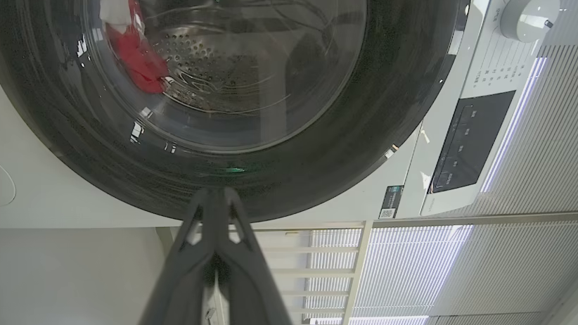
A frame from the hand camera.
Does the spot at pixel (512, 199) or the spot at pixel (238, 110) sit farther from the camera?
spot at pixel (512, 199)

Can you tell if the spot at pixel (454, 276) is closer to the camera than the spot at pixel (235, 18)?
no

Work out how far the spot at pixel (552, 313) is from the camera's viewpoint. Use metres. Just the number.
2.05

